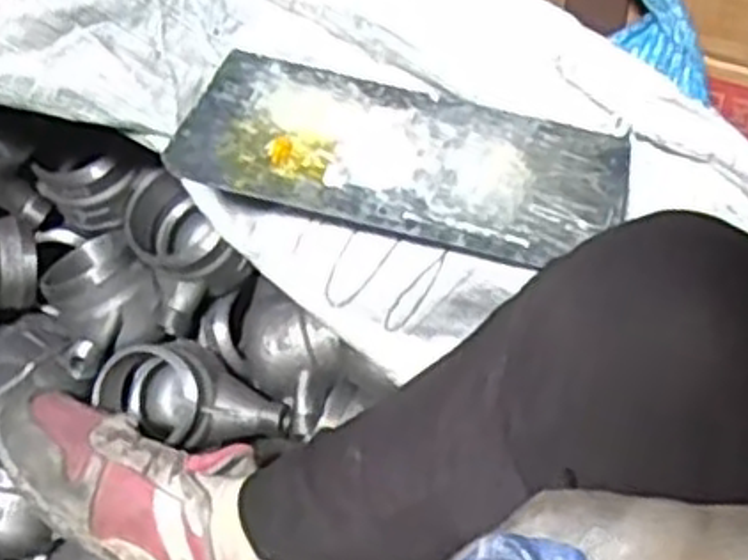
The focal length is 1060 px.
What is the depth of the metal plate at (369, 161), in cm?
57.8
